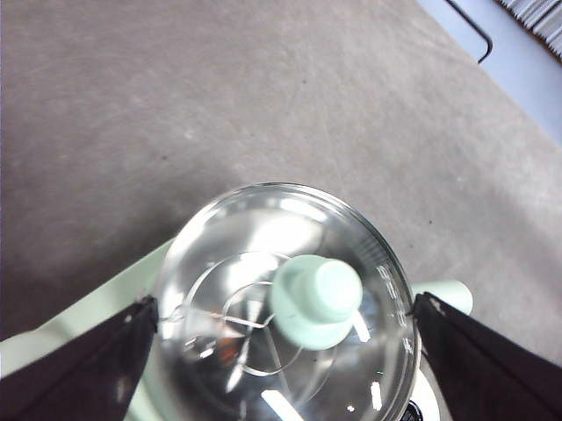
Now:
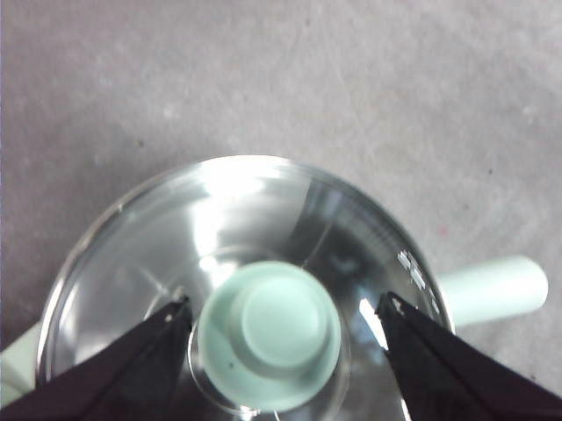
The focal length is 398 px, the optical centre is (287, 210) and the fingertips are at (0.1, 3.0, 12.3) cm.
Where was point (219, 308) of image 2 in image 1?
[286, 279]
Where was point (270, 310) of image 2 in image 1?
[330, 278]
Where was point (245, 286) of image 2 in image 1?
[309, 264]
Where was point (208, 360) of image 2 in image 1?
[277, 312]
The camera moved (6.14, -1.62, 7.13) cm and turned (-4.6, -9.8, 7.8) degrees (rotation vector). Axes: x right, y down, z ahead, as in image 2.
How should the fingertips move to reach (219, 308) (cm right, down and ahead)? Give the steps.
In image 1: (286, 279)
Lens distortion: small
Corrected for the turn = (286, 279) rotated by (4.6, 9.8, -7.8) degrees = (362, 242)
Shift in x = 362 - 219 = 143 px
Pixels from centre = 362 - 287 = 75 px
Depth = (focal length · move right - pixels from centre · move ahead) / shift = (398 · 6.14 - 75 · 7.13) / 143 = (2443.72 - 534.75) / 143 = 1908.97 / 143 = 13.3 cm
Right of the camera = (x - centre x) · depth / focal length = (219 - 287) · 13.3 / 398 = -2.3 cm
Down from the camera = (y - centre y) · depth / focal length = (308 - 210) · 13.3 / 398 = 3.3 cm
Offset = (right, down, depth) - fingertips = (-2.3, 3.3, 13.3) - (0.1, 3.0, 12.3) = (-2.4, 0.3, 1.0) cm
Between the fingers? maybe
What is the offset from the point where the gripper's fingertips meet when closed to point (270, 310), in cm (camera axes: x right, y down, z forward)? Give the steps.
In image 1: (330, 278)
Lens distortion: small
Corrected for the turn = (330, 278) rotated by (4.6, 9.8, -7.8) degrees = (407, 236)
Shift in x = 407 - 270 = 137 px
Pixels from centre = 407 - 287 = 120 px
Depth = (focal length · move right - pixels from centre · move ahead) / shift = (398 · 6.14 - 120 · 7.13) / 137 = (2443.72 - 855.6) / 137 = 1588.12 / 137 = 11.6 cm
Right of the camera = (x - centre x) · depth / focal length = (270 - 287) · 11.6 / 398 = -0.5 cm
Down from the camera = (y - centre y) · depth / focal length = (310 - 210) · 11.6 / 398 = 2.9 cm
Offset = (right, down, depth) - fingertips = (-0.5, 2.9, 11.6) - (0.1, 3.0, 12.3) = (-0.6, -0.1, -0.7) cm
Between the fingers? yes
